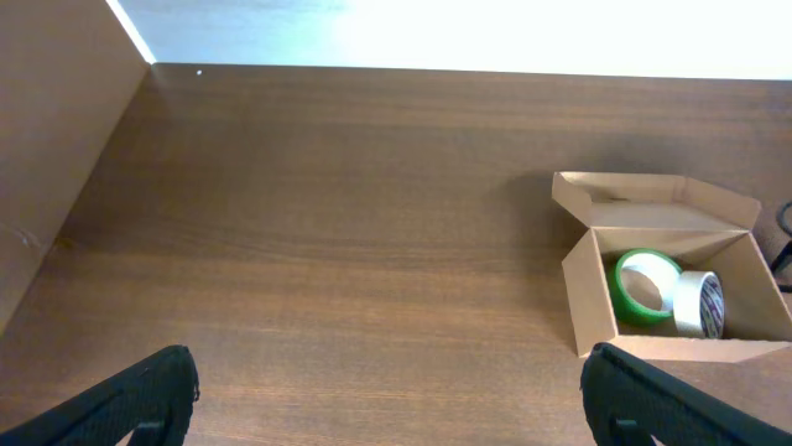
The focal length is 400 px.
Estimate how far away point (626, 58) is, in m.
0.73
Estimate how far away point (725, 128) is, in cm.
69.3
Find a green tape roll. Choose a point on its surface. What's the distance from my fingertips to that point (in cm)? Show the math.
Where the fingertips would meet: pixel (393, 366), depth ≈ 9.5 cm
Green tape roll: pixel (647, 262), depth ≈ 52.0 cm
Forward = object depth − fingertip depth = 52.0 − 9.5 = 42.5 cm
Right of the fingertips ≈ 32.7 cm
Down from the fingertips ≈ 1.5 cm
Total distance = √(forward² + right² + down²) = √(42.5² + 32.7² + 1.5²) = 53.6 cm
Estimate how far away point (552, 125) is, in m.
0.70
